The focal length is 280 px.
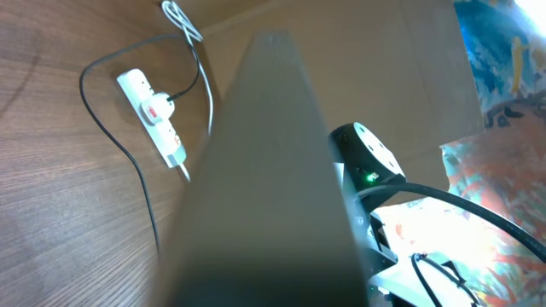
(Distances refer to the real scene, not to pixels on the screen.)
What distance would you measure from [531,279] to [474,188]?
858 millimetres

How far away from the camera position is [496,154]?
2.173m

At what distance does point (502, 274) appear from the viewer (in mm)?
2275

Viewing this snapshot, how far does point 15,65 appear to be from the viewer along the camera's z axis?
34.1cm

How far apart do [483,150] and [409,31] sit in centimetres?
188.1

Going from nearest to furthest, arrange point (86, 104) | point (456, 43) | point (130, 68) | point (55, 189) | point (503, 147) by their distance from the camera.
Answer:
point (55, 189) → point (86, 104) → point (130, 68) → point (456, 43) → point (503, 147)

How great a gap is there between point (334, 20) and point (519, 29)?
200.3 cm

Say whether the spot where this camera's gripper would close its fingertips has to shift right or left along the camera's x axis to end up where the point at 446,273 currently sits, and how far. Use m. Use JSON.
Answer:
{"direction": "right", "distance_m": 0.217}

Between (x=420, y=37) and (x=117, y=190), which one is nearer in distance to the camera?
(x=117, y=190)

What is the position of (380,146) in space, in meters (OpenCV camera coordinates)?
(0.094, -0.007, 0.243)

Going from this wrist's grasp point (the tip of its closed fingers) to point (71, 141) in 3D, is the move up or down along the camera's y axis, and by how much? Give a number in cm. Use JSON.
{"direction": "up", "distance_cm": 5.1}

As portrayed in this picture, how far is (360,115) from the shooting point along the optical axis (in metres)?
0.910

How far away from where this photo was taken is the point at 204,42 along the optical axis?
96.4cm

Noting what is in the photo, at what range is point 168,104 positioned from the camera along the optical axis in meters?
0.537

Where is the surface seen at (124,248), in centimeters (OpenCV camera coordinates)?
(-22.7, 14.4, 41.9)

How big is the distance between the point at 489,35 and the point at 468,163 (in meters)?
0.978

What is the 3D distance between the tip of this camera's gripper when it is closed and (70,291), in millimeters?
359

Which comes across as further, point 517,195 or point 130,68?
point 517,195

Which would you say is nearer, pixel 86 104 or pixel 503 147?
pixel 86 104

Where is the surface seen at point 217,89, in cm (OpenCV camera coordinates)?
(-19.7, -22.5, 96.7)

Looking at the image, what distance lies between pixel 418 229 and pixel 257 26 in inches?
86.21

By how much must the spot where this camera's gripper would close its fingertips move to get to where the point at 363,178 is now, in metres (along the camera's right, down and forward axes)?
(0.070, -0.015, 0.117)

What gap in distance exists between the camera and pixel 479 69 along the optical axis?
6.858 feet

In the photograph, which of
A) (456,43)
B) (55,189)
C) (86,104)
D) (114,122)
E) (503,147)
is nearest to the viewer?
(55,189)

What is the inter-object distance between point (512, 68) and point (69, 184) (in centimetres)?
274.3

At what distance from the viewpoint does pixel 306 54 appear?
2.982 feet

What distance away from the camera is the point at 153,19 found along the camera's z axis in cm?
68.4
